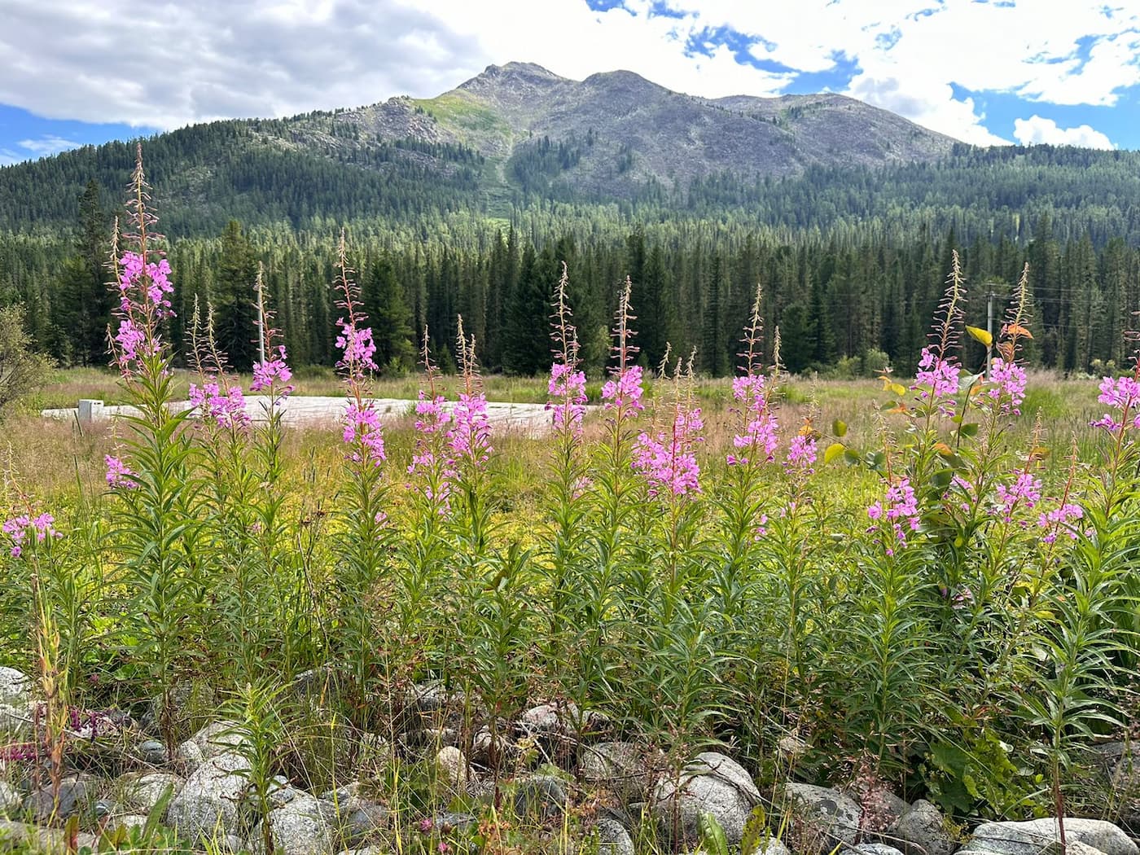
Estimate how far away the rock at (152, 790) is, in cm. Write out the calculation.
Endpoints: (126, 806), (178, 775)
True size ≈ 28.2 cm
Size in the image = √((178 - 126)² + (806 - 775)²) = 61 px
Focal length ≈ 650 px
Depth = focal length × true size / size in the image = 650 × 28.2 / 61 = 300.5 cm
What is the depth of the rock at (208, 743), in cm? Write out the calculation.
Endpoints: (178, 758), (242, 731)
True size ≈ 35.7 cm
Size in the image = √((242 - 178)² + (758 - 731)²) = 69 px
Depth = focal length × true size / size in the image = 650 × 35.7 / 69 = 336.3 cm
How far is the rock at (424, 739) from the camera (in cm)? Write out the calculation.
Endpoints: (397, 739), (459, 735)
True size ≈ 34.0 cm
Size in the image = √((459 - 397)² + (739 - 735)²) = 62 px
Depth = focal length × true size / size in the image = 650 × 34.0 / 62 = 356.5 cm
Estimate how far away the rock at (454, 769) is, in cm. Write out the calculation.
Endpoints: (451, 745), (452, 785)
True size ≈ 19.6 cm
Size in the image = √((452 - 451)² + (785 - 745)²) = 40 px
Depth = focal length × true size / size in the image = 650 × 19.6 / 40 = 318.5 cm
